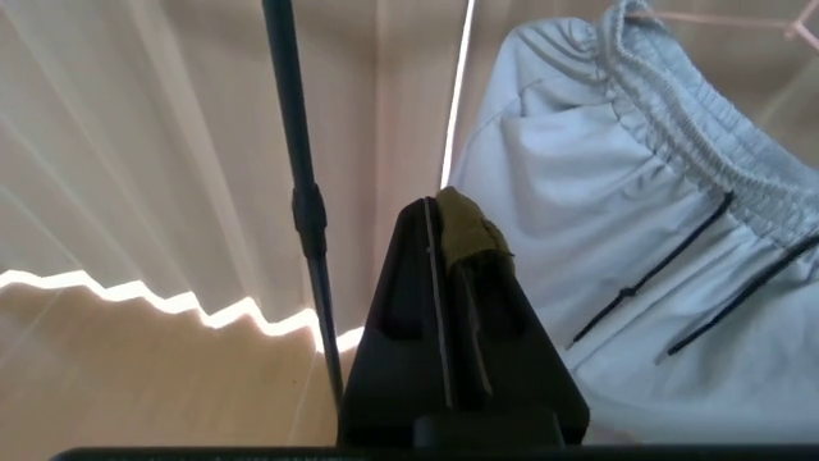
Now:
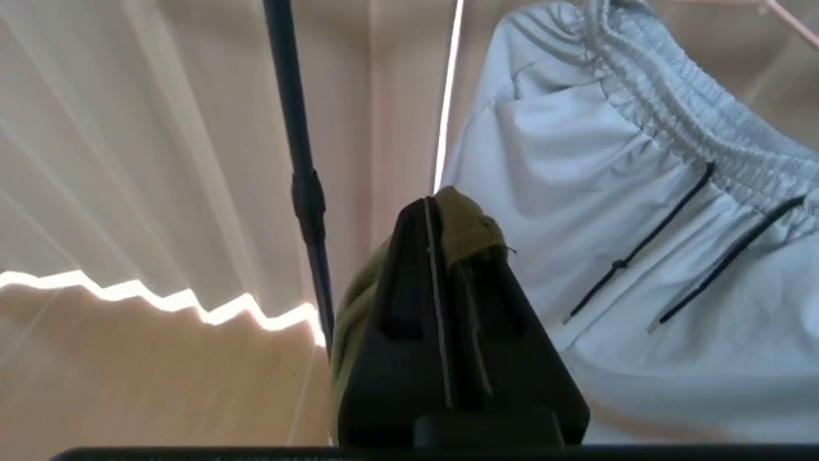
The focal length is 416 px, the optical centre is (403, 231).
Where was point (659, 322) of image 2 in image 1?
[667, 353]
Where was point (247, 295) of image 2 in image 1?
[249, 299]
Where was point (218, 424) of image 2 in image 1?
[215, 429]
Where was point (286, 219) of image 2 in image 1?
[288, 226]
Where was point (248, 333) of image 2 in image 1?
[249, 338]
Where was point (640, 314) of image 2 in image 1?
[647, 344]
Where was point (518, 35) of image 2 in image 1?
[527, 50]
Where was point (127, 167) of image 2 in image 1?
[130, 169]
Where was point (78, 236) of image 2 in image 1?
[82, 236]
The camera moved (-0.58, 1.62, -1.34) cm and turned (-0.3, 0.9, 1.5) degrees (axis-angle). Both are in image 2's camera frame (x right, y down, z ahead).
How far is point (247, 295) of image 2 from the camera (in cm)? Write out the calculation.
Same point in image 1: (249, 299)
Lens distortion: small
With the camera's turn undone = (249, 299) rotated by (0.3, -0.9, -1.5) degrees = (243, 301)
Parallax in y = 301 - 295 = 6 px, too small to triangulate
Depth: about 121.1 cm
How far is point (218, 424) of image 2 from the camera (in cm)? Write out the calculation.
Same point in image 1: (215, 429)
Lens distortion: small
With the camera's turn undone = (215, 429) rotated by (0.3, -0.9, -1.5) degrees = (213, 433)
Parallax in y = 433 - 424 = 9 px, too small to triangulate
Depth: about 107.8 cm
